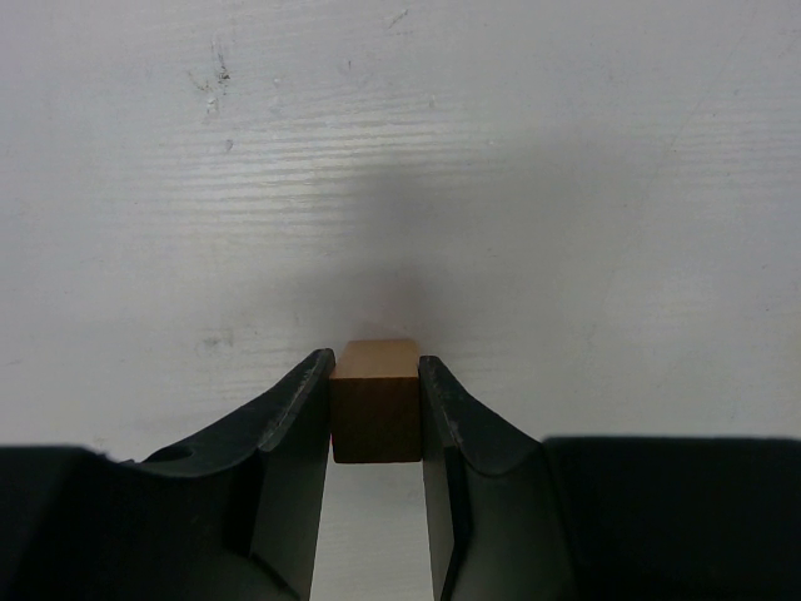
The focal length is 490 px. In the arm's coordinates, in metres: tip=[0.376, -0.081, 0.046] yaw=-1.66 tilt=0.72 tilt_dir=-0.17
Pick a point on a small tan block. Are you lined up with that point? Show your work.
Small tan block: pixel (373, 378)
Spot straight below the gripper: (377, 364)
Gap right in the image ~ -0.001 m
Gap up in the image ~ 0.000 m
Image right, in the arm's axes = (cos(yaw), sin(yaw)) = (cos(-1.66), sin(-1.66)) = (-0.089, -0.996)
Image up, in the arm's axes = (-sin(yaw), cos(yaw)) = (0.996, -0.089)
Move = gap right * image right + gap up * image up = -0.001 * (-0.089, -0.996) + 0.000 * (0.996, -0.089) = (0.000, 0.001) m
Target = tip + move = (0.376, -0.081) + (0.000, 0.001) = (0.376, -0.080) m
Distance to move = sqrt(0.000**2 + 0.001**2) = 0.001 m
Lined up (within 0.02 m)? 0.001 < 0.02, so yes
